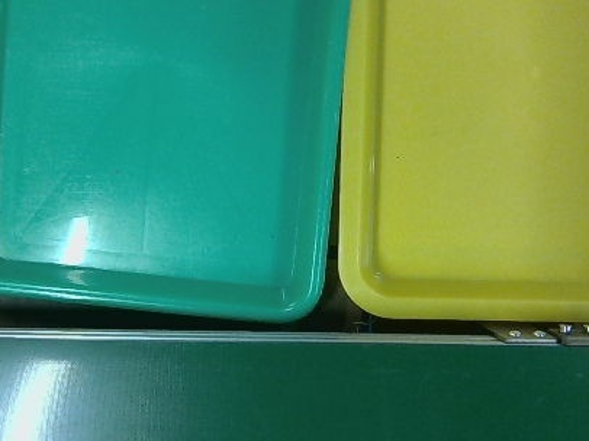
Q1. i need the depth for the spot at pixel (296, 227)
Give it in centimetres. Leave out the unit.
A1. 46.5

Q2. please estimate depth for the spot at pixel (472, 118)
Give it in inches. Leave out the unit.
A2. 18.4

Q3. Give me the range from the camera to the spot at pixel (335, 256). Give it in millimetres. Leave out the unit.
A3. 471

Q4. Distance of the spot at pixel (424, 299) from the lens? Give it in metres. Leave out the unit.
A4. 0.444

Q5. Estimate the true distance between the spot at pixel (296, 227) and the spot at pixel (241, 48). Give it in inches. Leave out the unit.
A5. 5.0

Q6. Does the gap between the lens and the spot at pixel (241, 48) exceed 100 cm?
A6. no

